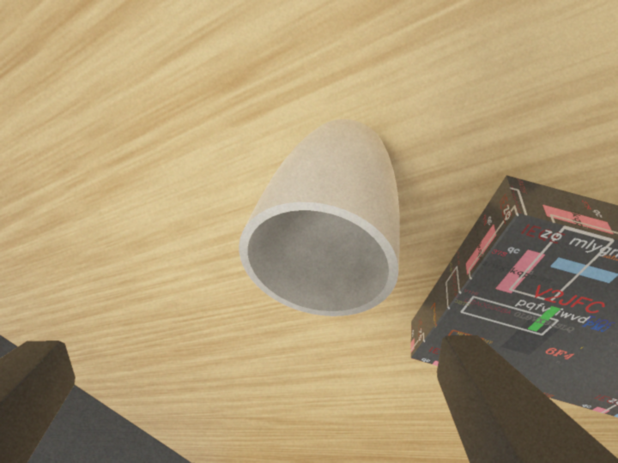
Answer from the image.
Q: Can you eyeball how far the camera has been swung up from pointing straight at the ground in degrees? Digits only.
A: 43
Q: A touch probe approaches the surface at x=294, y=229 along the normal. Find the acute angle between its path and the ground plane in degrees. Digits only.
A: 5
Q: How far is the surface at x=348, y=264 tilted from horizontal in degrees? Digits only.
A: 87
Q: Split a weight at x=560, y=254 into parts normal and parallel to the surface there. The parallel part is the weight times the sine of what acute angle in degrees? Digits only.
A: 0
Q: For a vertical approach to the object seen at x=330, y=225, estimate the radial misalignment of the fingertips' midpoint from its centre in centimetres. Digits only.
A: 3
